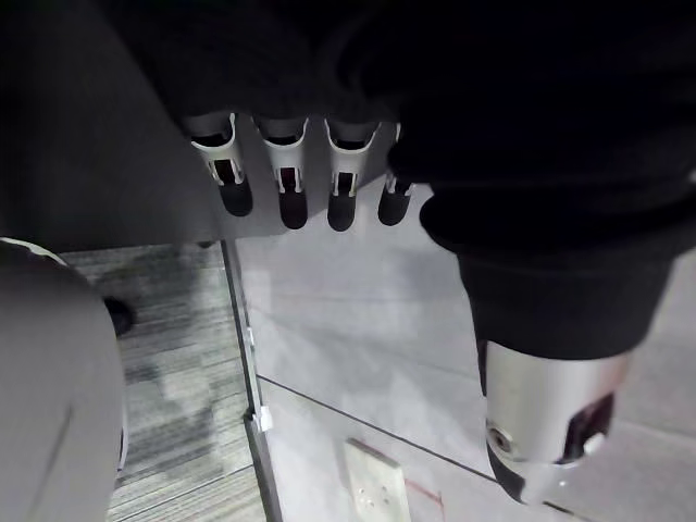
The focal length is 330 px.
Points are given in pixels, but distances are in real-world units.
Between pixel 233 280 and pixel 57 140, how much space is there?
65.2 centimetres

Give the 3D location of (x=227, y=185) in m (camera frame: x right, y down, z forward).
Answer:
(-0.053, -0.035, 0.135)

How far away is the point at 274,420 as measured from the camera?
768mm

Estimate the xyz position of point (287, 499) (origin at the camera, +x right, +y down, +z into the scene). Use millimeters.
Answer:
(-166, 550, 787)

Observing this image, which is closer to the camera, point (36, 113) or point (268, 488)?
point (36, 113)

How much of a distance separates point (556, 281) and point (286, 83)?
62 mm

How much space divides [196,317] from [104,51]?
2.247ft

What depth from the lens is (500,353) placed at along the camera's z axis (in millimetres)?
82

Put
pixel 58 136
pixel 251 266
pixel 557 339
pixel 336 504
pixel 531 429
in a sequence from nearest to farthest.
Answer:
1. pixel 557 339
2. pixel 531 429
3. pixel 58 136
4. pixel 336 504
5. pixel 251 266

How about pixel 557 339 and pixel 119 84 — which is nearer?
pixel 557 339

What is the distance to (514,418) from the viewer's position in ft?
0.290

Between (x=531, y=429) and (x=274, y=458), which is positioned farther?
(x=274, y=458)

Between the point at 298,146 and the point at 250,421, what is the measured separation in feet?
2.455

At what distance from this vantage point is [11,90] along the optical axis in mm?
87

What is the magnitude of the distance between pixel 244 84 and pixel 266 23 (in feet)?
0.046

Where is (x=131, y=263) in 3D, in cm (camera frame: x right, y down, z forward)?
(-42.9, -1.2, 62.6)

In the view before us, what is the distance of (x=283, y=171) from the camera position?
0.460ft

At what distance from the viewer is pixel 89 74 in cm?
8.5

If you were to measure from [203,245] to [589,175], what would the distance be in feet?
2.475

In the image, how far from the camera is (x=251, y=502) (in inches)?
28.73

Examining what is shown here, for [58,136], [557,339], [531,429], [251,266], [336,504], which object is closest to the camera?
[557,339]

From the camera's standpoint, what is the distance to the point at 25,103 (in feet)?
0.300

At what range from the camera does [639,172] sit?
1.71 inches
